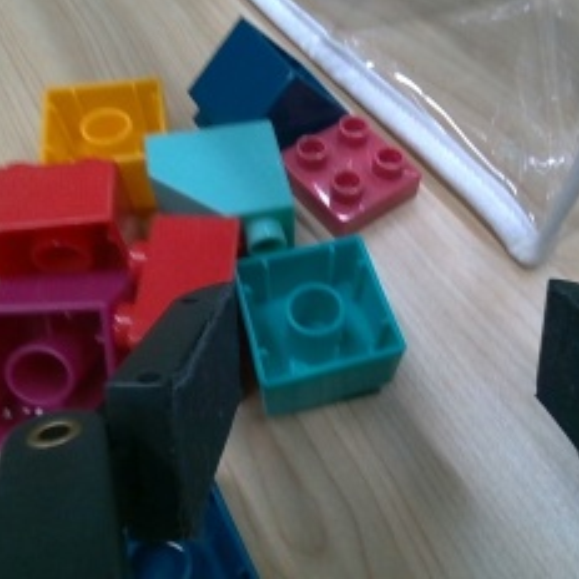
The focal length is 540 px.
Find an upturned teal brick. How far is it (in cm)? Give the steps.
Position in the image: (318, 320)
Opposite edges: (301, 247), (341, 400)
Apparent size = sqrt((341 - 301)^2 + (400 - 247)^2) = 158 px
Physical size ≈ 3.7 cm
Distance = focal length * physical size / apparent size = 540 * 3.7 / 158 = 12.6 cm
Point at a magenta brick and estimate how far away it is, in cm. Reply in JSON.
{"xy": [33, 360], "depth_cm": 11.4}
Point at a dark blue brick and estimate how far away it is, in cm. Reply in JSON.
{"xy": [253, 86], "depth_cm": 15.5}
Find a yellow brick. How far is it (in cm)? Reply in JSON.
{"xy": [106, 121], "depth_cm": 14.8}
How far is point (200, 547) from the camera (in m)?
0.09
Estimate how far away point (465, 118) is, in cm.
18.9
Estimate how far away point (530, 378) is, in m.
0.14
